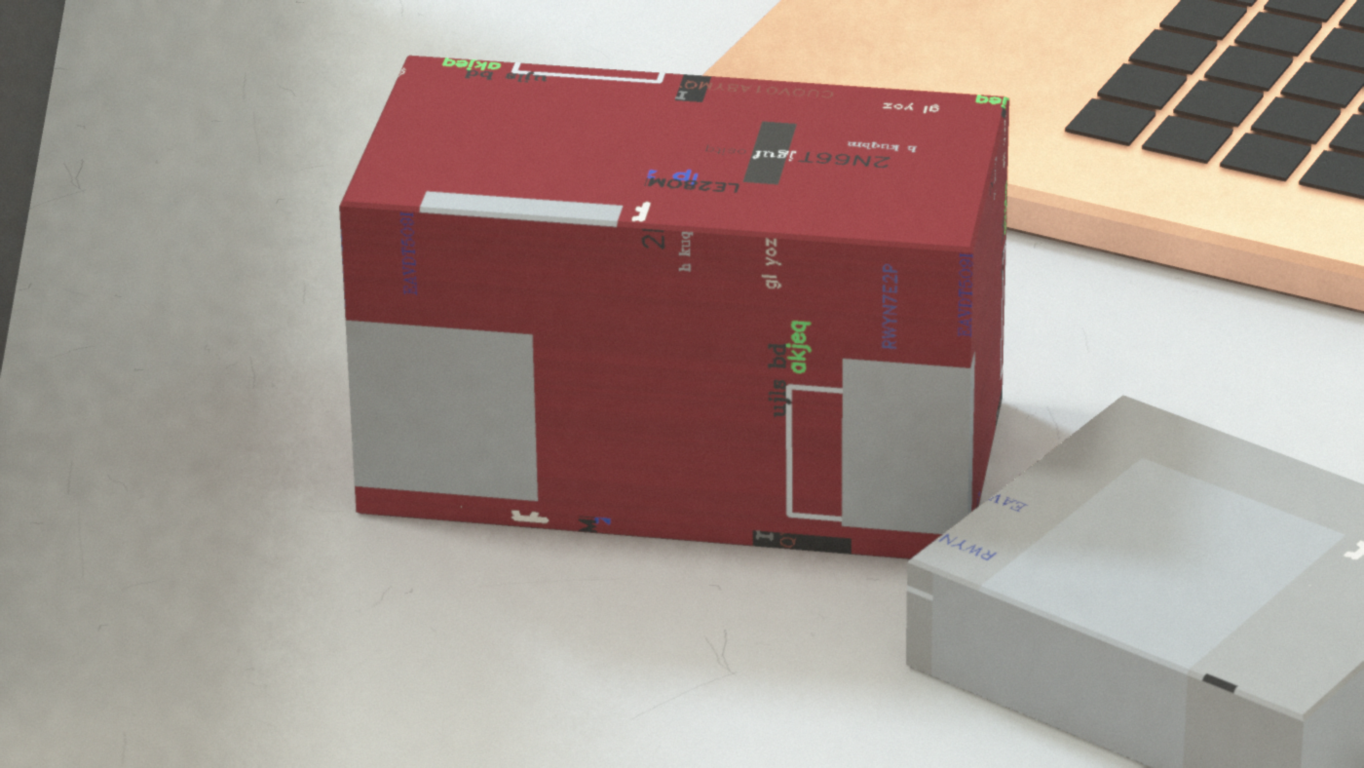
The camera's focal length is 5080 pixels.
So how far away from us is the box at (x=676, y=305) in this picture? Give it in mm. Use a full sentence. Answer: The range from the camera to the box at (x=676, y=305) is 1013mm.
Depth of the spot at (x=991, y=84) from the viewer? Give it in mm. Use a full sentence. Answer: The distance between the lens and the spot at (x=991, y=84) is 1184mm.
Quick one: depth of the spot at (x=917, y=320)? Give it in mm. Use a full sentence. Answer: Relative to the camera, the spot at (x=917, y=320) sits at a depth of 1005mm.
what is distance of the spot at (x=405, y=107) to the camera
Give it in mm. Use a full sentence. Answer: From the viewpoint of this photo, the spot at (x=405, y=107) is 1047mm away.
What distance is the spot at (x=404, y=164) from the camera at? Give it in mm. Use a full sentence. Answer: Measured from the camera, the spot at (x=404, y=164) is 1027mm away.
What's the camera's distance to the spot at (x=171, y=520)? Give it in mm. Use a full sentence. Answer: In camera coordinates, the spot at (x=171, y=520) has a depth of 1052mm.
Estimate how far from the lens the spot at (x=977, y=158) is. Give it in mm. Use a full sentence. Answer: The range from the camera to the spot at (x=977, y=158) is 1026mm.
